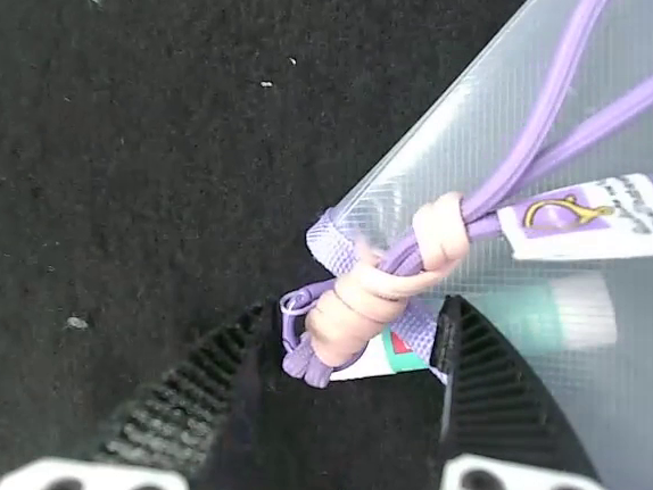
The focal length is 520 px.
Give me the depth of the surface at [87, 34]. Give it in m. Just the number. 0.194
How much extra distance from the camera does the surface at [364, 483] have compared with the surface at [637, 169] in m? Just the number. 0.047
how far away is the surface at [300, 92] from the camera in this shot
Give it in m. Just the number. 0.168
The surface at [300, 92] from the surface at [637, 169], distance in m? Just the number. 0.099
